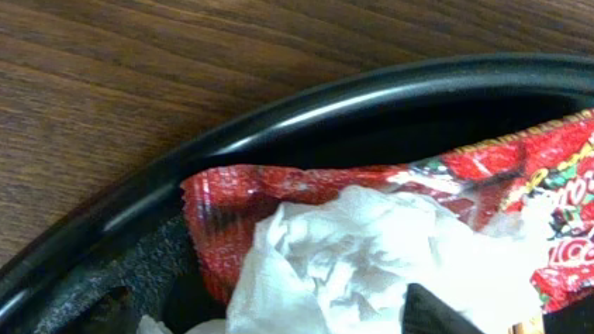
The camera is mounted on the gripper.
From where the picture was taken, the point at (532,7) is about 14.0 centimetres away.
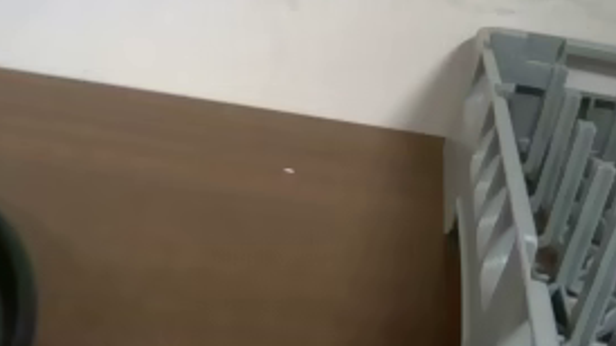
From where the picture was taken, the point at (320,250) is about 44.8 centimetres away.
